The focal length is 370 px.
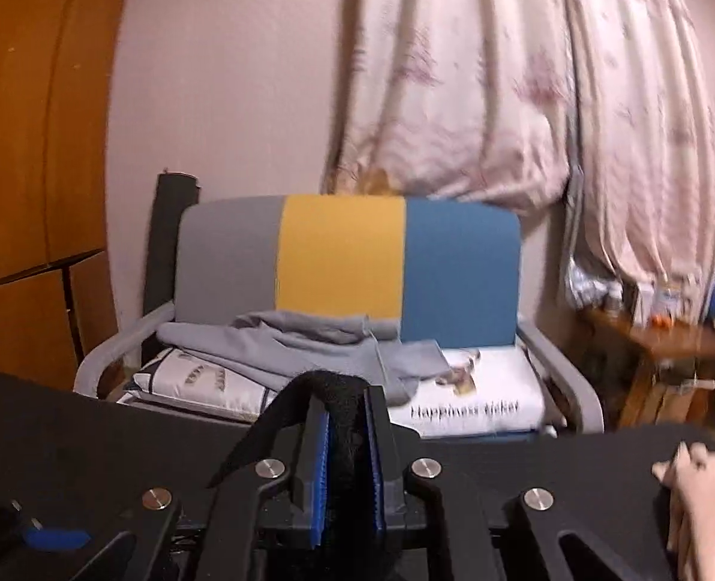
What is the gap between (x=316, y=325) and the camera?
0.984m

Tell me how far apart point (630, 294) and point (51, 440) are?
5.461 ft

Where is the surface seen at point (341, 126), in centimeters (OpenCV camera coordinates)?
(-5.6, -58.4, 122.2)

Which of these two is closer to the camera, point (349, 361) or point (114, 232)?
point (349, 361)

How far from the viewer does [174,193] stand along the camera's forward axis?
1188 mm

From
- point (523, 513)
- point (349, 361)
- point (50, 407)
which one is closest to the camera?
point (523, 513)

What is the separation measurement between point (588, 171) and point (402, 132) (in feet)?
2.160

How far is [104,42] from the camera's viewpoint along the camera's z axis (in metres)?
1.051

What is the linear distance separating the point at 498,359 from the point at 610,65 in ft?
3.704

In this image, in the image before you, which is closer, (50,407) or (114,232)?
(50,407)

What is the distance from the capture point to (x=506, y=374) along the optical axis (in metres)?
0.877

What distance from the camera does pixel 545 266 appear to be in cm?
125.3

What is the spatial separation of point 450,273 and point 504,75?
2.277 ft

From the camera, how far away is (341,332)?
3.193 feet

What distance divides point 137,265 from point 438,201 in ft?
4.090

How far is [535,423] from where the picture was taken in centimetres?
76.6

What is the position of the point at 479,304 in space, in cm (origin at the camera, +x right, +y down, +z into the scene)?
(36.5, 4.1, 106.5)

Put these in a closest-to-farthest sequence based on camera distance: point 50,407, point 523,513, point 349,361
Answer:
point 523,513 < point 50,407 < point 349,361

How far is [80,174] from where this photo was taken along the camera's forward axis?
3.705 feet

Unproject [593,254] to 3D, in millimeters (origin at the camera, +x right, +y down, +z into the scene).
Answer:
(863, -133, 1147)

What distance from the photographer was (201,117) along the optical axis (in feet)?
4.068

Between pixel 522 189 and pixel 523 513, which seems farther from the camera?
pixel 522 189

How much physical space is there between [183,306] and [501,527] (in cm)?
122.9
